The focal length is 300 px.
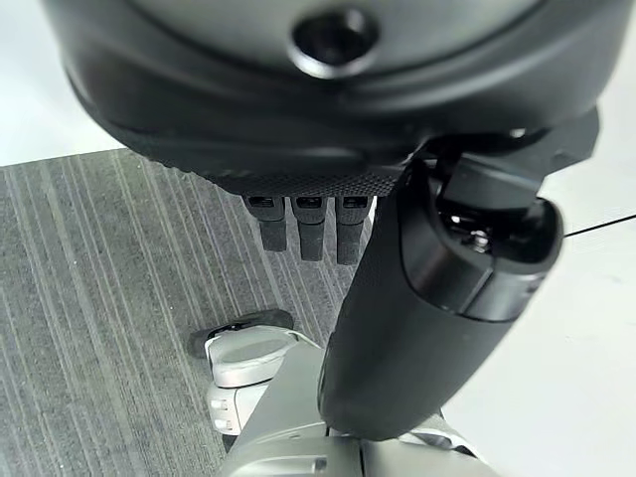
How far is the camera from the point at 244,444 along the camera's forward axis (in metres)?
0.169

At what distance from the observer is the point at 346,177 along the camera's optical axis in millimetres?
85

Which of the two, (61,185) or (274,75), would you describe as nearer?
(274,75)

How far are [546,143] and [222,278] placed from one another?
54.2 cm

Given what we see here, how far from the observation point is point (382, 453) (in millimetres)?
133

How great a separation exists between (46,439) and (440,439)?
60.3 cm

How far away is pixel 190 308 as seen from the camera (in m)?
0.522

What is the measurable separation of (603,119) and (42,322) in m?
0.762

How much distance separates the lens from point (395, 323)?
0.067m

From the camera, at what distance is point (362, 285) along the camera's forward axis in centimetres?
7.4

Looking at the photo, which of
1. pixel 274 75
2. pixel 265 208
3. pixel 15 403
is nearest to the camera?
pixel 274 75

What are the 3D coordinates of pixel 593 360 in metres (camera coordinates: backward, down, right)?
(-0.351, 0.128, 0.307)

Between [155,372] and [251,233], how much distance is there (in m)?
0.280

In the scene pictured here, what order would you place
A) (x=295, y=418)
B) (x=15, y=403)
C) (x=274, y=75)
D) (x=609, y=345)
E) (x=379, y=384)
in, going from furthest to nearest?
(x=15, y=403)
(x=609, y=345)
(x=295, y=418)
(x=379, y=384)
(x=274, y=75)

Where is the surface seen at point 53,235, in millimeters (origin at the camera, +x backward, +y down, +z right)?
(-478, -25, -442)

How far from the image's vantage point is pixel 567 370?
0.382 metres

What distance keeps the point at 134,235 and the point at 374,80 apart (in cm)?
57.5

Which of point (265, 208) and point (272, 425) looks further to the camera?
point (272, 425)

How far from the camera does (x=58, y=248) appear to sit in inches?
18.84

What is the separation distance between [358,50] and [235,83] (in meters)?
0.019

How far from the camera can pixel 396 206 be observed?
65 mm

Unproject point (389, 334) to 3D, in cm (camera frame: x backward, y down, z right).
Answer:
(-7.0, 1.9, 1.3)

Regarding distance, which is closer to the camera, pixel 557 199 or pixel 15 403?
pixel 557 199
